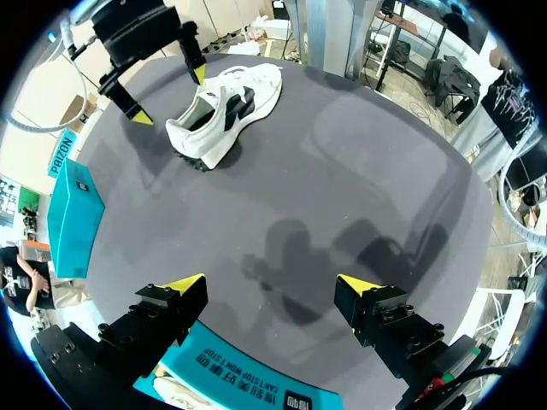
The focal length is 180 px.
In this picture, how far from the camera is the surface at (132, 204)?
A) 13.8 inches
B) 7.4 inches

A) 13.8 inches

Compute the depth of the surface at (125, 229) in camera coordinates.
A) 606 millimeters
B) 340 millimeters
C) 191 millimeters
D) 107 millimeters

B) 340 millimeters

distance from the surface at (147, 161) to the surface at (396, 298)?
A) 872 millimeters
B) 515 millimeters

B) 515 millimeters

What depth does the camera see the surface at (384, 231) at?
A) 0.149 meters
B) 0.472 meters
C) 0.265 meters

C) 0.265 meters

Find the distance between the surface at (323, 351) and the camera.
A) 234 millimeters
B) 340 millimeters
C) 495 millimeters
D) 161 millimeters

A) 234 millimeters

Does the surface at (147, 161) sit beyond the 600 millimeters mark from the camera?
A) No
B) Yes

A) No

